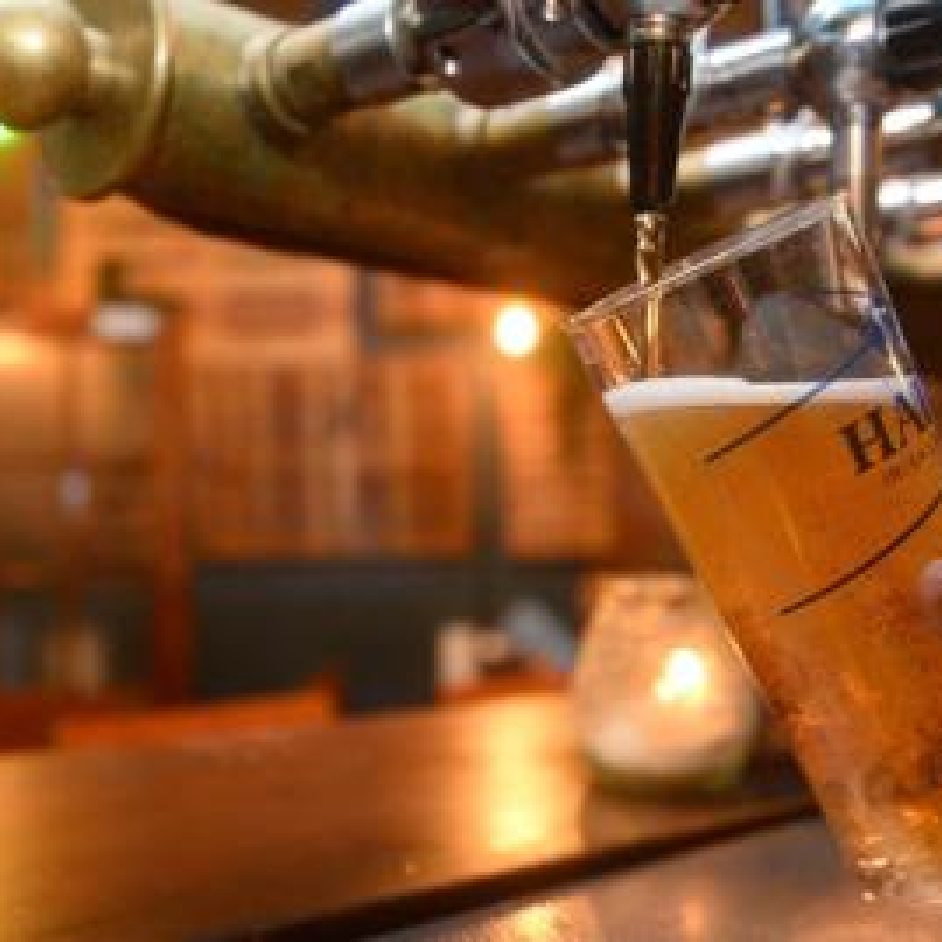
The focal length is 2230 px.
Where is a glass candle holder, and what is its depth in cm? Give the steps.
Pixel: (663, 691)
Opposite edges: (632, 579), (688, 793)
Apparent size = √((688 − 632)² + (793 − 579)²) = 221 px
Physical size ≈ 8.0 cm
Distance = focal length × physical size / apparent size = 2230 × 8.0 / 221 = 80.7 cm
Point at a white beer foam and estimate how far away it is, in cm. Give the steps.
Pixel: (737, 393)
Opposite edges: (607, 397), (894, 386)
Apparent size = √((894 − 607)² + (397 − 386)²) = 287 px
Physical size ≈ 6.8 cm
Distance = focal length × physical size / apparent size = 2230 × 6.8 / 287 = 52.8 cm
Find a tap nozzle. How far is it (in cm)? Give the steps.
Pixel: (656, 106)
Opposite edges: (649, 211), (663, 15)
Apparent size = √((663 − 649)² + (211 − 15)²) = 196 px
Physical size ≈ 4.9 cm
Distance = focal length × physical size / apparent size = 2230 × 4.9 / 196 = 55.8 cm
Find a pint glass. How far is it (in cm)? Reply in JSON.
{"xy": [831, 544], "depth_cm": 52.6}
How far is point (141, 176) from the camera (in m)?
0.669
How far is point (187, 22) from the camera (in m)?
0.676
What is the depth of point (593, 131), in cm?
70.7
